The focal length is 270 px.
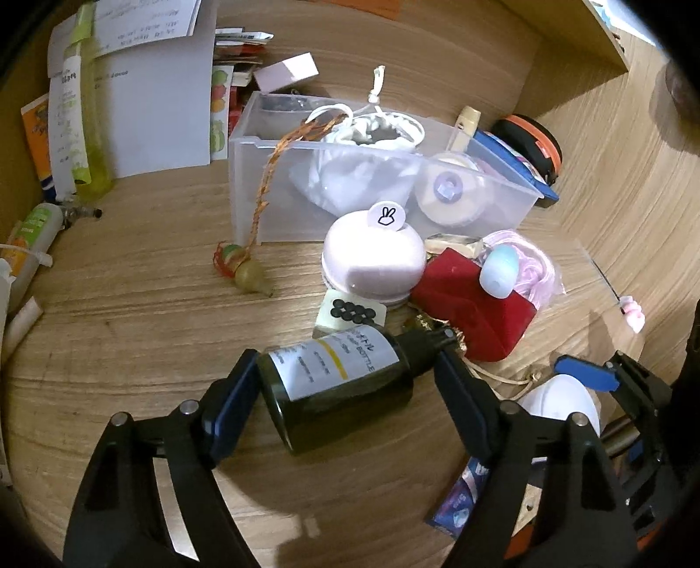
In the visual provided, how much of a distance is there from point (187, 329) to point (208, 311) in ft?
0.052

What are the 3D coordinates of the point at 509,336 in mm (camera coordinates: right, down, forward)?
(96, 32, 141)

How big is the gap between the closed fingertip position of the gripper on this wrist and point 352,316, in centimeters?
1.9

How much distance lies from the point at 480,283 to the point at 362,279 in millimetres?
68

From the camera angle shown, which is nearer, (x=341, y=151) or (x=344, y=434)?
(x=344, y=434)

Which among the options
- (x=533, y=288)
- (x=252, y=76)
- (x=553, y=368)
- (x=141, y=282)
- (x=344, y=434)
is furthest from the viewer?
(x=252, y=76)

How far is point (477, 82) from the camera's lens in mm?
348

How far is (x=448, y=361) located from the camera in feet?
0.323

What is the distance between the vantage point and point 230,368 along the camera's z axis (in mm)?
116

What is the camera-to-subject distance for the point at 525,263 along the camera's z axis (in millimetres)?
205

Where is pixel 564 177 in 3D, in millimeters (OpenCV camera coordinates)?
(384, -191, 343)

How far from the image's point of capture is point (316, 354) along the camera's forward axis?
0.091 m

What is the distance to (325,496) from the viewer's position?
0.284 feet

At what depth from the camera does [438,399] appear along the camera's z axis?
5.01 inches

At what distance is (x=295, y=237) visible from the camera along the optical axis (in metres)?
0.177

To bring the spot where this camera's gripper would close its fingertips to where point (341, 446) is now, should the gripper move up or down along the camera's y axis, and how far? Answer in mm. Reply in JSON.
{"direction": "down", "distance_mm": 37}

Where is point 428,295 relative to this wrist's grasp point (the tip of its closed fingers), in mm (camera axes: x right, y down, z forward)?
(43, -28, 13)

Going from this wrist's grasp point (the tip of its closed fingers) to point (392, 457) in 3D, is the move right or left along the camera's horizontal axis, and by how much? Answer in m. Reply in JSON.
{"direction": "right", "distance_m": 0.019}

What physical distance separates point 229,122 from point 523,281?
0.323 metres

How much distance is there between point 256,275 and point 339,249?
49mm

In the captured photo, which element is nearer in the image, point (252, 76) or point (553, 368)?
point (553, 368)

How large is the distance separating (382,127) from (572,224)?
0.415m

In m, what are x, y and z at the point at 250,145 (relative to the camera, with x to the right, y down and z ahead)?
(-0.050, -0.068, 0.114)

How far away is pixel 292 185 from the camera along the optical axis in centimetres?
14.3

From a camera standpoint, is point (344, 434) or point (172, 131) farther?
point (172, 131)

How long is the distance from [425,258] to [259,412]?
0.391 feet

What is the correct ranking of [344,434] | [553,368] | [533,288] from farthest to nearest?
[533,288] → [553,368] → [344,434]
